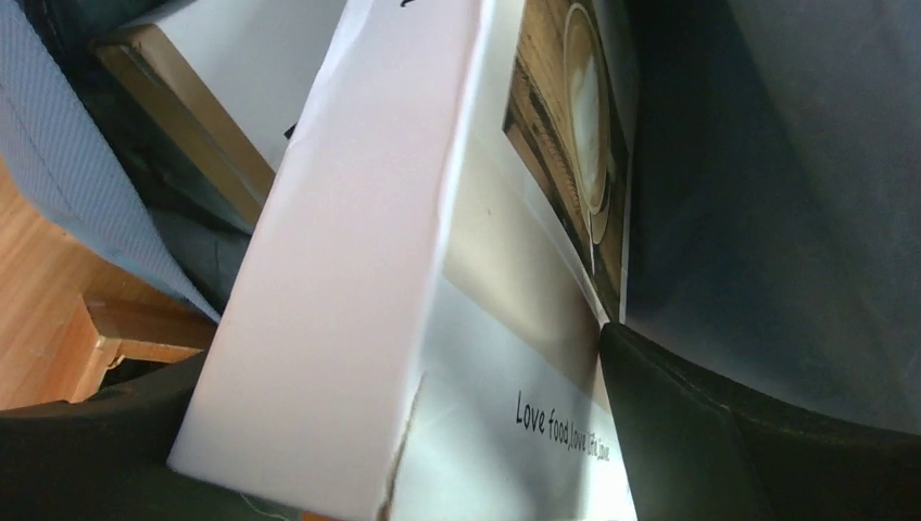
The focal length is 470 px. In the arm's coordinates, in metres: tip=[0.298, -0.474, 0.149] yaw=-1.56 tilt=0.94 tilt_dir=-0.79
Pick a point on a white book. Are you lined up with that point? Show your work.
White book: at (358, 271)
Spot straight below the gripper: (466, 323)
Gap right in the picture ≈ -0.060 m
Gap up in the picture ≈ 0.038 m
Picture right, in the arm's axes = (cos(yaw), sin(yaw)) = (cos(-1.56), sin(-1.56)) = (0.011, -1.000)
Picture up, in the arm's axes = (-sin(yaw), cos(yaw)) = (1.000, 0.011)
Move = gap right × picture right + gap up × picture up = -0.060 × (0.011, -1.000) + 0.038 × (1.000, 0.011) = (0.037, 0.060) m
Target = tip + move = (0.298, -0.474) + (0.037, 0.060) = (0.335, -0.414) m
Distance to move = √(0.037² + 0.060²) = 0.070 m
Lined up (within 0.02 m)? 0.070 ≥ 0.02, so no
